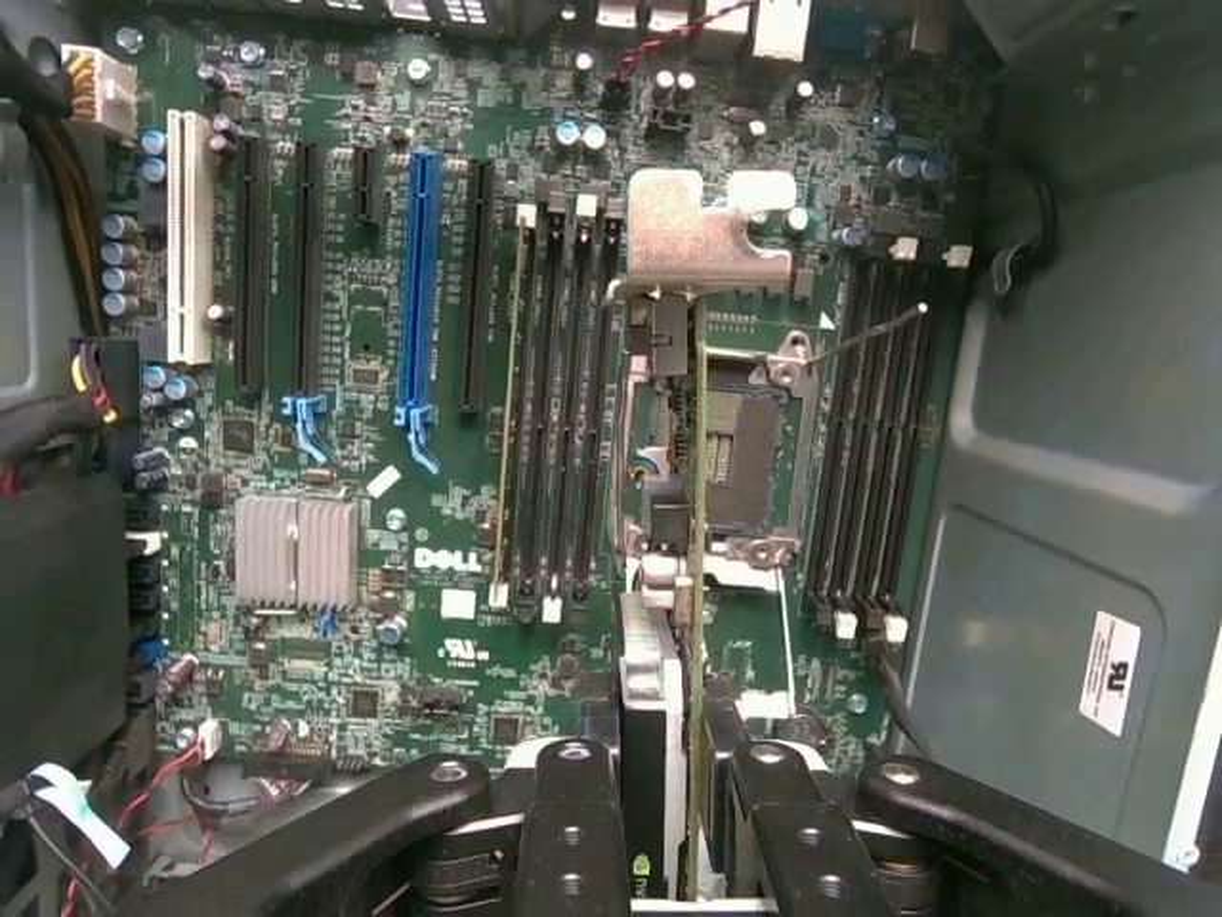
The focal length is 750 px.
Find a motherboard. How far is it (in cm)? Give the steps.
Pixel: (451, 428)
Edge pixels: (146, 388), (947, 393)
Span in pixels = sqrt((947 - 146)^2 + (393 - 388)^2) = 801 px
Physical span: about 30.5 cm
Distance = focal length * physical span / span in pixels = 750 * 30.5 / 801 = 28.6 cm
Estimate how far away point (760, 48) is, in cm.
24.3
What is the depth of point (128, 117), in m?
0.26
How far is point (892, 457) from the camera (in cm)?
29.5
